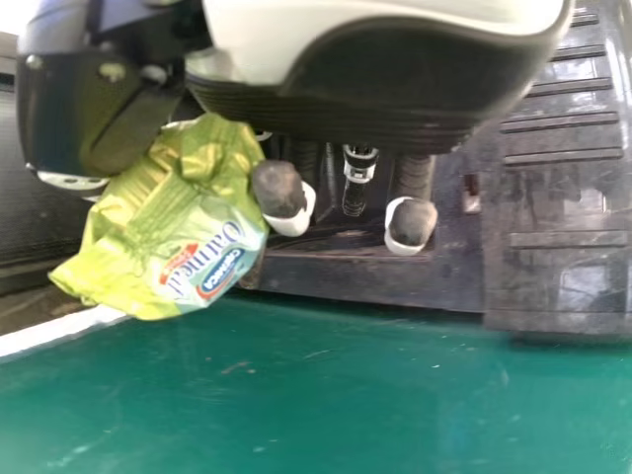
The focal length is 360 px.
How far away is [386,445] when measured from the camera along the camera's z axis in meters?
0.125

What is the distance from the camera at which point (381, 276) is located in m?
0.265

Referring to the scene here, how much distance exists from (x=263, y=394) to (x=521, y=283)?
5.99 inches

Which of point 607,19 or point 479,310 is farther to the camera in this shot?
point 479,310

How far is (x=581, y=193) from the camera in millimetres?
162

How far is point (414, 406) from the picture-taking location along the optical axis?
0.493ft

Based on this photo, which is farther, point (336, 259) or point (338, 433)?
point (336, 259)

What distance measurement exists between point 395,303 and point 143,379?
0.591ft

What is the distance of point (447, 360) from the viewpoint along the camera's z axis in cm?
18.8

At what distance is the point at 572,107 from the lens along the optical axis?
0.526 feet

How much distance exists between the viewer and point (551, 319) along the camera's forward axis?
0.562 ft

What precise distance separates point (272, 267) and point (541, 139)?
246 millimetres

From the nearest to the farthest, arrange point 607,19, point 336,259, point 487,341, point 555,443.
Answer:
point 555,443
point 607,19
point 487,341
point 336,259

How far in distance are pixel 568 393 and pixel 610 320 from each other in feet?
0.175

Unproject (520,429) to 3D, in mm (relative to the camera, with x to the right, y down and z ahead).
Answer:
(78, 88, 119)

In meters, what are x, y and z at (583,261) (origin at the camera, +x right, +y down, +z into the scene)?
(0.135, 0.025, 0.162)

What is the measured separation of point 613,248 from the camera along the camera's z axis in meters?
0.153
